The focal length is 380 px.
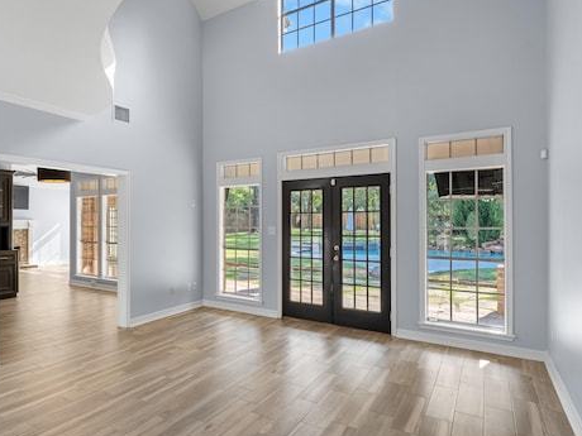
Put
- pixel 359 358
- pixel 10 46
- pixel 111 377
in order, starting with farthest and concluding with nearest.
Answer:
pixel 359 358
pixel 111 377
pixel 10 46

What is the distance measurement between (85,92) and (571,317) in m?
4.97

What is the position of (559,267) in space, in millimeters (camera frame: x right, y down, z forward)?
(2349, 437, 3690)

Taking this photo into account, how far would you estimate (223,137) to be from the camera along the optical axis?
21.1 feet

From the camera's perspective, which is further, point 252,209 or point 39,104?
point 252,209

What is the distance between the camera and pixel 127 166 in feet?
17.2

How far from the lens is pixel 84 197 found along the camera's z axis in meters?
8.55

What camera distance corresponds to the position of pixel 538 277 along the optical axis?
445 centimetres

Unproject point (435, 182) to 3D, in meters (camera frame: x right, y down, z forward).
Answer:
(1.77, -0.44, 5.00)

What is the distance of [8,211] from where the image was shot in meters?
6.99

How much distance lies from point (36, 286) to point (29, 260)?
17.5 feet

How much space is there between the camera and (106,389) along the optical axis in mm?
3215

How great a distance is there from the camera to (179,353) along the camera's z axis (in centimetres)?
420

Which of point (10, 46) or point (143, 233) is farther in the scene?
point (143, 233)

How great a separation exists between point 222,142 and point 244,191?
3.12 ft

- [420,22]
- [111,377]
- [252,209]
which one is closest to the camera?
[111,377]

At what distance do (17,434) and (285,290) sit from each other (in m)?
3.94

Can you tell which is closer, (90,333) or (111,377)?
(111,377)

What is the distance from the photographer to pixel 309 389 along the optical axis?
3.43 meters

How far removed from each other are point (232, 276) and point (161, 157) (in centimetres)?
229

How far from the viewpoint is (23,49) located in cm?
303

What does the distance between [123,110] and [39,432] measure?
13.5 feet

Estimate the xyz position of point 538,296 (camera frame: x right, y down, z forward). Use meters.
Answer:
(2.62, 0.84, 4.44)
